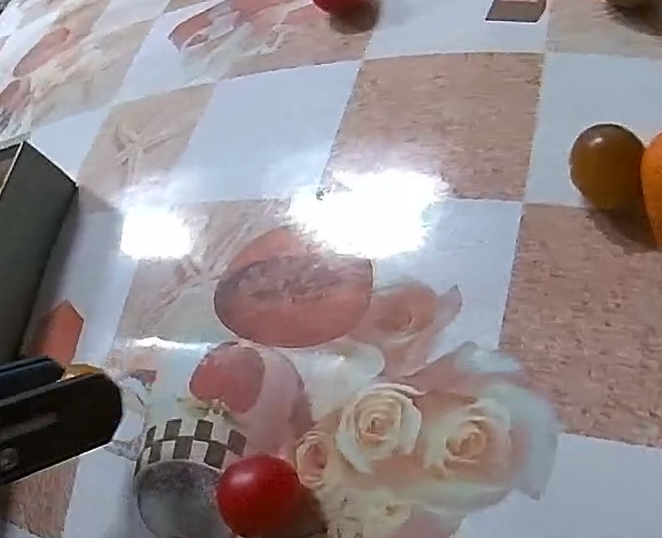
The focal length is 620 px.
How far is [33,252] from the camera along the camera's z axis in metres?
0.24

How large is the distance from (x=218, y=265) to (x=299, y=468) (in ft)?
0.25

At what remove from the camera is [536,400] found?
14.1cm

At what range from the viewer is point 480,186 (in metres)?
0.18

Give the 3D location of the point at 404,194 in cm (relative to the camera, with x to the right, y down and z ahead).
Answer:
(2.2, -2.3, 18.6)

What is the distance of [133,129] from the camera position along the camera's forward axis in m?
0.27

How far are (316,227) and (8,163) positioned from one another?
160mm

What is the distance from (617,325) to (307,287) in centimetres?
8.8

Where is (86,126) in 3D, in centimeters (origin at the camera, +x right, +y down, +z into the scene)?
(-11.9, -7.7, 28.7)

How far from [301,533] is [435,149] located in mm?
120

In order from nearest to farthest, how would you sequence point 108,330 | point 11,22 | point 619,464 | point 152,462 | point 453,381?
point 619,464 < point 453,381 < point 152,462 < point 108,330 < point 11,22

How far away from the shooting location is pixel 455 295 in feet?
0.54

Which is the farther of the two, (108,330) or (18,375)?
(108,330)

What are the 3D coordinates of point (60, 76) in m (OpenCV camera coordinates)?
(-0.157, -0.123, 0.331)

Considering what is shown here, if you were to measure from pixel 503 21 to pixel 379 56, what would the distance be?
0.152ft

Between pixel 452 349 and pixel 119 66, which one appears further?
pixel 119 66

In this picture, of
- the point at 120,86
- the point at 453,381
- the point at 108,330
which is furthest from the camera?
the point at 120,86

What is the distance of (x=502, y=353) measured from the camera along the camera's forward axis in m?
0.15

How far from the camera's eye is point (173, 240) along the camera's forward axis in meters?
0.22

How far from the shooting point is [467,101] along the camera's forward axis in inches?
7.66

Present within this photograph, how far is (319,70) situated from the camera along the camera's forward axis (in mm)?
230

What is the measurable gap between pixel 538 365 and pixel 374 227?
2.55 inches

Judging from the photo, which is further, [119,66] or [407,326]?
[119,66]
